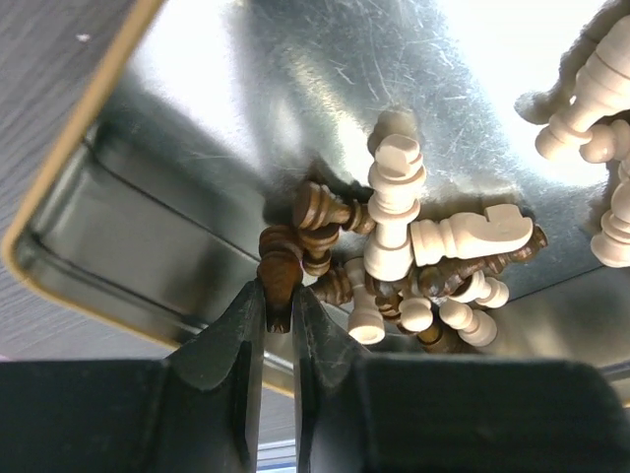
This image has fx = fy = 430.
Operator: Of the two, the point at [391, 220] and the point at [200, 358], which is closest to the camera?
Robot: the point at [200, 358]
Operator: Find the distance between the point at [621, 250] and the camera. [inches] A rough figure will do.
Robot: roughly 6 inches
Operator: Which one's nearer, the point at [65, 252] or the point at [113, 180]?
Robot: the point at [65, 252]
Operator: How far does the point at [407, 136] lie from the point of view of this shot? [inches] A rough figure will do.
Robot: roughly 5 inches
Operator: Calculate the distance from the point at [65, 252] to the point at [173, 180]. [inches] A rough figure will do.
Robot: roughly 2 inches
